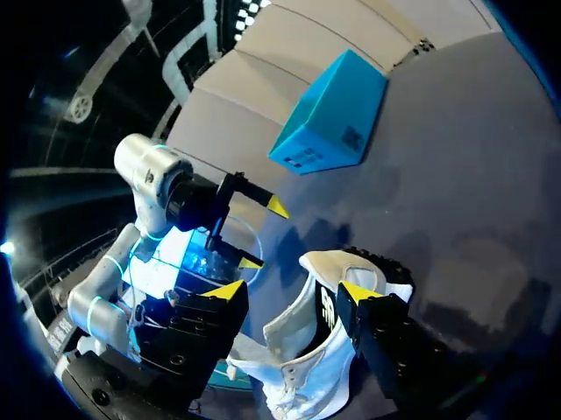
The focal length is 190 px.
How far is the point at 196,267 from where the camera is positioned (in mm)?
1946

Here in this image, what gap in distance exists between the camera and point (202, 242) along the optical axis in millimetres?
1984

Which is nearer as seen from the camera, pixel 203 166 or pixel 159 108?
pixel 203 166

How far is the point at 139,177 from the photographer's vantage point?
0.229 meters

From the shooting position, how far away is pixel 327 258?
16.0 centimetres

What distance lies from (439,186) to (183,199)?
31.4cm

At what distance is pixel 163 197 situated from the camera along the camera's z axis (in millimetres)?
240

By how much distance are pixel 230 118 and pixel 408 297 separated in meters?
1.881

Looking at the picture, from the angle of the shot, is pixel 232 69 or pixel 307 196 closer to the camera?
pixel 307 196

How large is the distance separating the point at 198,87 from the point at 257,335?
6.598ft

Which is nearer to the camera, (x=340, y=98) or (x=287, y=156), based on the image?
(x=340, y=98)

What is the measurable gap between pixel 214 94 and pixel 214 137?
0.466 metres

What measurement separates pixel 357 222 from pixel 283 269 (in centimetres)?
26.7

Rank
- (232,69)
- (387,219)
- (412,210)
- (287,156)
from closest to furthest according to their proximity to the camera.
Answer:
(412,210) → (387,219) → (287,156) → (232,69)

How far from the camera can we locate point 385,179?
0.898ft

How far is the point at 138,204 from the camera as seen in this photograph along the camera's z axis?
29.8 centimetres

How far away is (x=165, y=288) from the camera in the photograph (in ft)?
4.643

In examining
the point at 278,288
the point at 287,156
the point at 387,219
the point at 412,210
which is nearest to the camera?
the point at 412,210

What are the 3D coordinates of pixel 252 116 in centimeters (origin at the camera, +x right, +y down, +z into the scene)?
(-39.0, -95.7, 158.1)

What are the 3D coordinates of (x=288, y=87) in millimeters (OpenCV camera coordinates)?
(-48, -1431, 1716)

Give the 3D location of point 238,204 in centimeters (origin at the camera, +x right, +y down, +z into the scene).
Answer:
(-57.5, -11.6, 190.0)

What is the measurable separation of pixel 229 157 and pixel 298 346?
180.1 centimetres

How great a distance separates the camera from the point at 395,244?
21.1 centimetres
